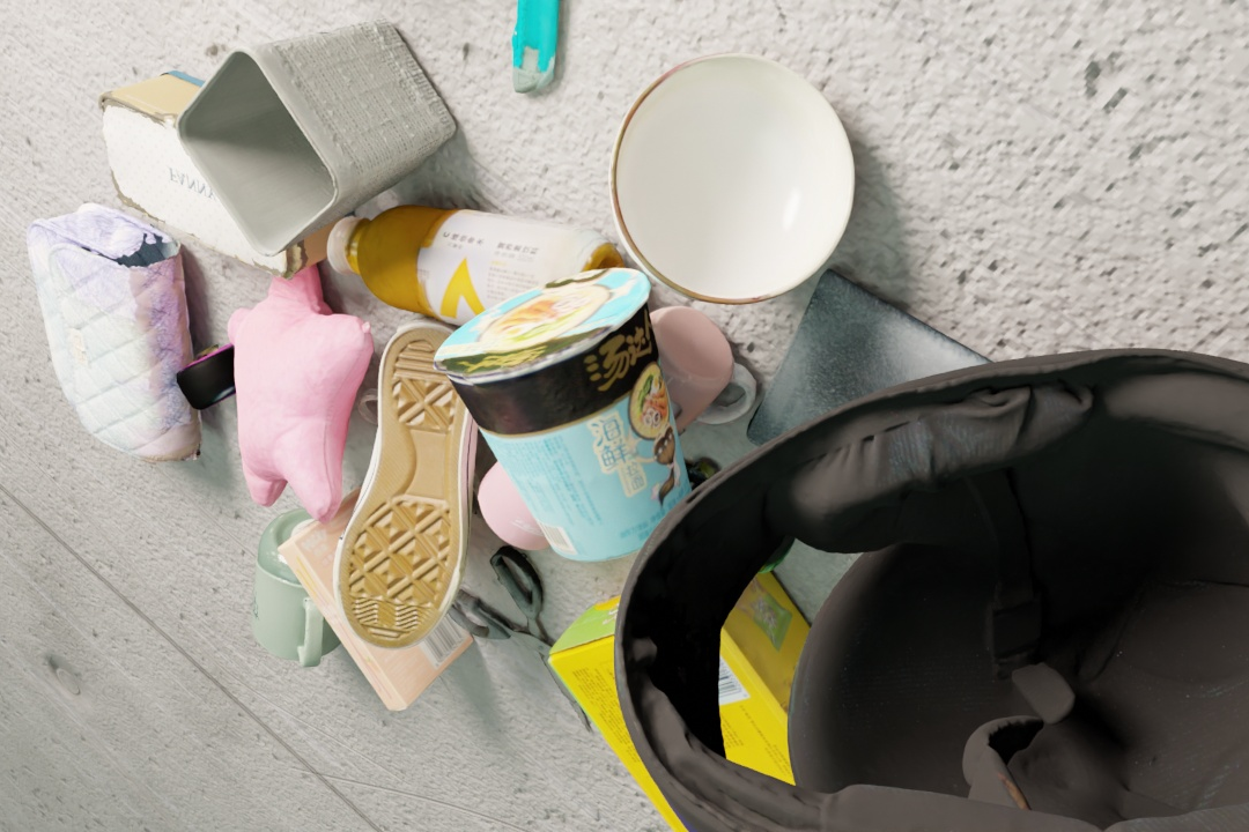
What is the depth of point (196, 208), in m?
0.667
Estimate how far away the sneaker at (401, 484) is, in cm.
72.9
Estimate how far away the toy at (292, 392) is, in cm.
73.2
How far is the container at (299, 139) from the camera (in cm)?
59.8
